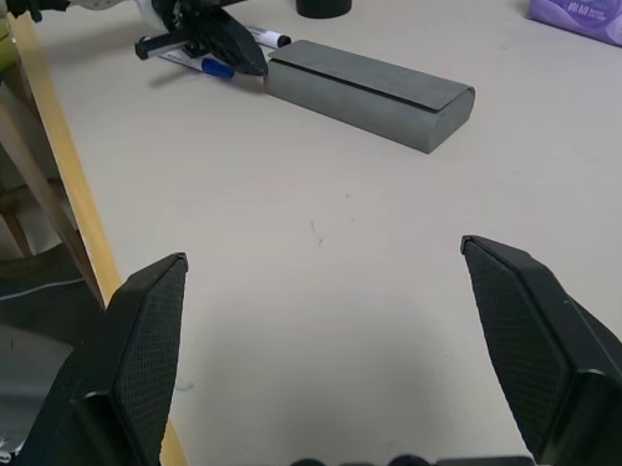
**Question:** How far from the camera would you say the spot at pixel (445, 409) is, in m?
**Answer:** Approx. 0.204 m

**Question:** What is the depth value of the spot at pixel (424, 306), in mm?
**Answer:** Approx. 243 mm

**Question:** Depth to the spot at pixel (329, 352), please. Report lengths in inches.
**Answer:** Approx. 8.9 in

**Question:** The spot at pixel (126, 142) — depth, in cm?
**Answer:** Approx. 37.0 cm

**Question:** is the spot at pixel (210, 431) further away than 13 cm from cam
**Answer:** Yes

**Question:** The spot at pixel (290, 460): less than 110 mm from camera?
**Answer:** No

